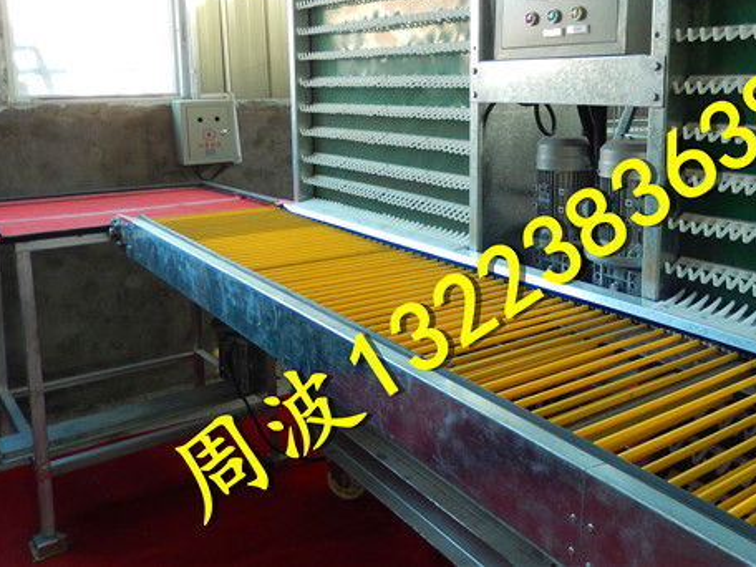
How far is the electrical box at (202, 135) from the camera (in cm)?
297.0
